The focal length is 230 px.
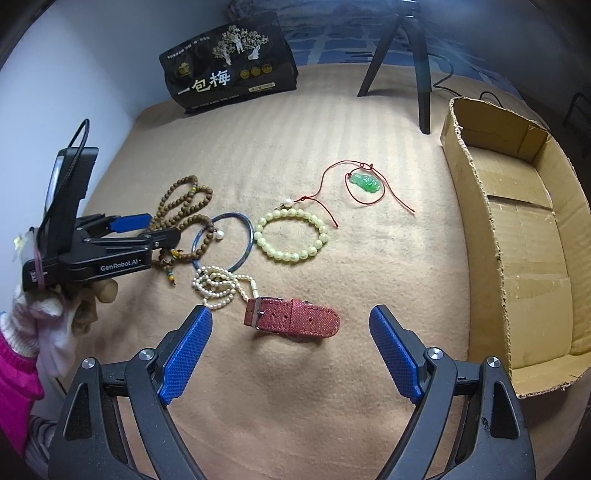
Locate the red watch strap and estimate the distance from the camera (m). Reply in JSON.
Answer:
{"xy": [292, 319], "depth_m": 0.118}

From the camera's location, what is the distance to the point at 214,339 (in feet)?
0.580

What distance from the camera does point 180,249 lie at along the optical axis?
23.0cm

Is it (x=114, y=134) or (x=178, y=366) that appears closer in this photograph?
(x=178, y=366)

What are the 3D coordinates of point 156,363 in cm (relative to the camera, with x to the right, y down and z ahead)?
(-4.9, 4.4, 6.4)

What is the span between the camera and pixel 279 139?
10.50 inches

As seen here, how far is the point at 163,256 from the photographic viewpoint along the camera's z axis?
0.752ft

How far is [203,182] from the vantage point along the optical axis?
0.267 m

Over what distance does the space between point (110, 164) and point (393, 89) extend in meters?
0.636

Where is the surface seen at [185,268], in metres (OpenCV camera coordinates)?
(-0.110, 0.025, 0.217)

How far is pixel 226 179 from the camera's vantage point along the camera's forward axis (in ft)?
0.843

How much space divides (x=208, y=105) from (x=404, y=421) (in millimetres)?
525

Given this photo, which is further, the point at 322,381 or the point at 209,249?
the point at 209,249

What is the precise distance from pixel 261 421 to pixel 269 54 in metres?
0.464

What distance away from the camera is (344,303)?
16.5 centimetres

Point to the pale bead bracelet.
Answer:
[292, 235]

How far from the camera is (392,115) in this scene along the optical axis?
24.5cm

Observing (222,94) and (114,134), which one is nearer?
(222,94)

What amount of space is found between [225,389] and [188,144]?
351 mm
